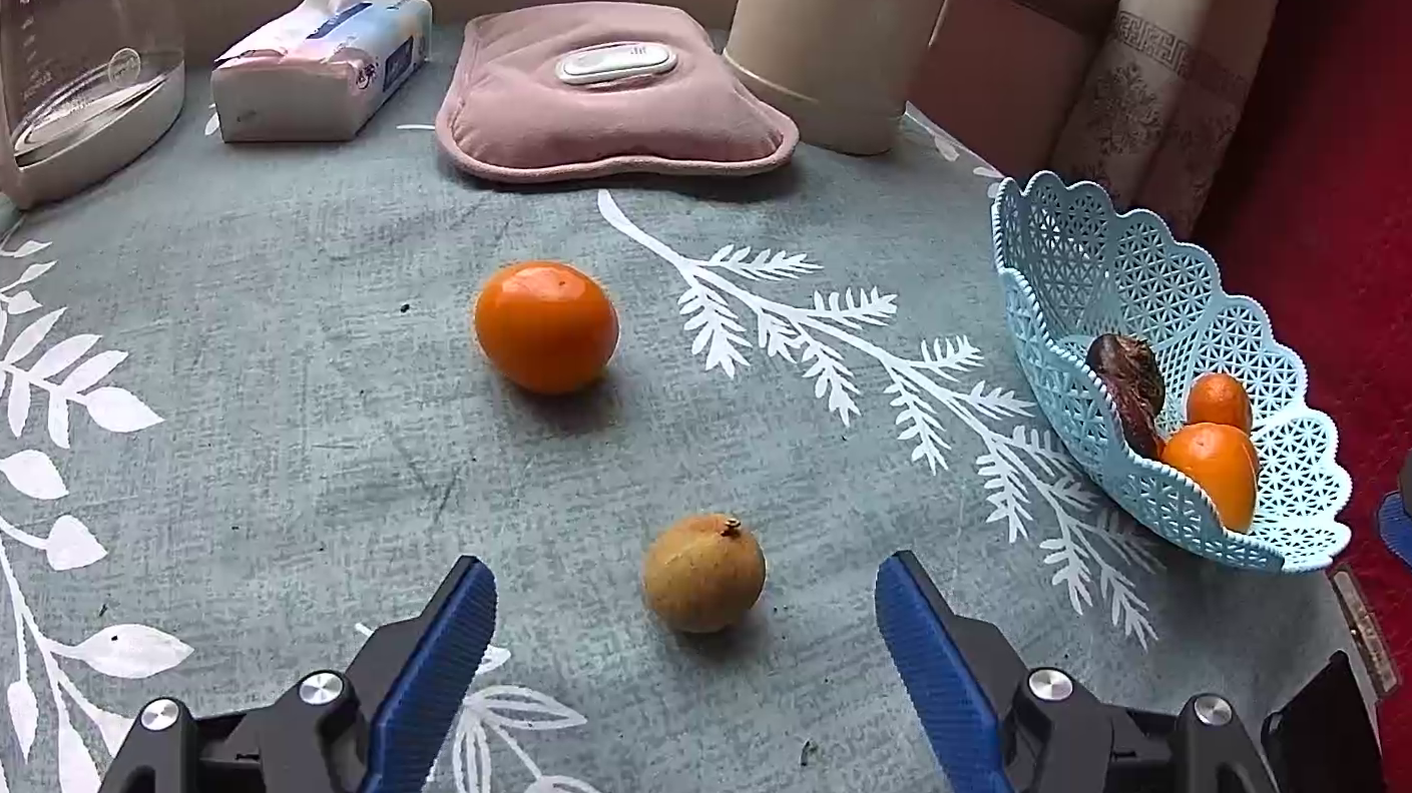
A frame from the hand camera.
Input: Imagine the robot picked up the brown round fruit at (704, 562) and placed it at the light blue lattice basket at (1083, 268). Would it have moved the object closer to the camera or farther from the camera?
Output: Farther.
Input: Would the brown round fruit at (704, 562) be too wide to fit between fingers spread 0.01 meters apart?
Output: Yep.
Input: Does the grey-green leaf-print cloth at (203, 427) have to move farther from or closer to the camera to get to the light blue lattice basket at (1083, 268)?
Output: Farther.
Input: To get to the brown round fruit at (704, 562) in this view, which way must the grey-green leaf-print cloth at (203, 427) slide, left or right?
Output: Right.
